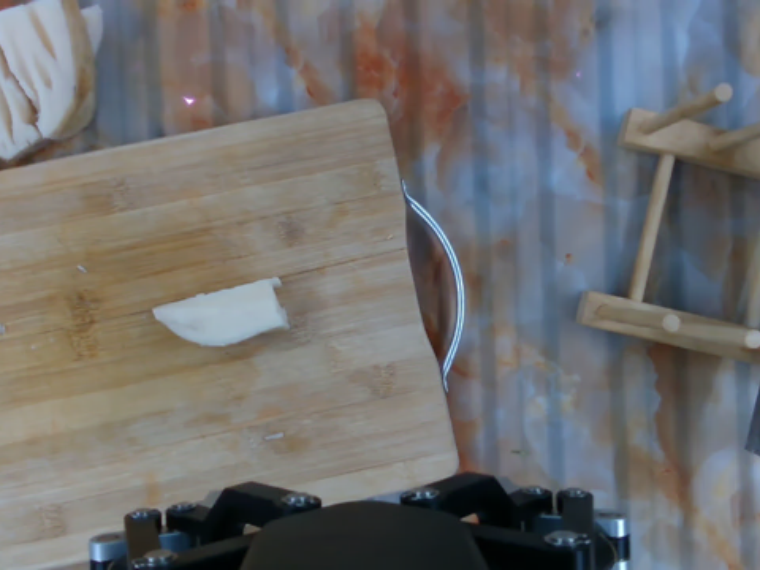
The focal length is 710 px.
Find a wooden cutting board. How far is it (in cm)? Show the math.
Pixel: (70, 420)
Endpoints: (88, 155), (161, 505)
Size in pixels = √((161 - 88)² + (505 - 155)²) = 358 px
Actual size ≈ 21.3 cm
Depth = focal length × actual size / size in pixels = 710 × 21.3 / 358 = 42.2 cm
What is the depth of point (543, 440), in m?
0.453
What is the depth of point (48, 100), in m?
0.411
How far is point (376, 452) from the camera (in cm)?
43.3
